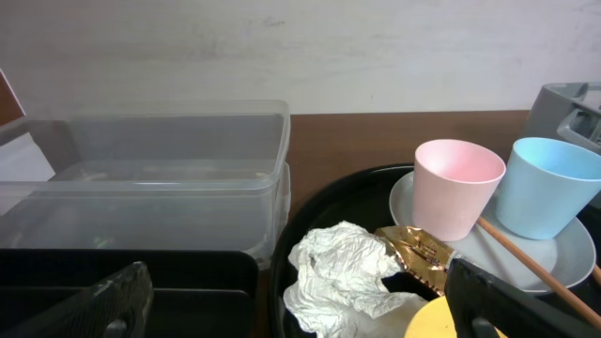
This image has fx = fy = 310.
- Horizontal direction for moving the gold wrapper to the light-blue cup seen at column 549, row 184? (left/right)
- Right.
- Would moving the pink cup seen at column 460, row 169 left or right bring it to the horizontal centre of the image?
- Left.
- In this gripper-camera shot, is the white napkin seen at column 339, row 299 positioned within 20 cm of the fingertips, measured point to point? Answer yes or no.
- Yes.
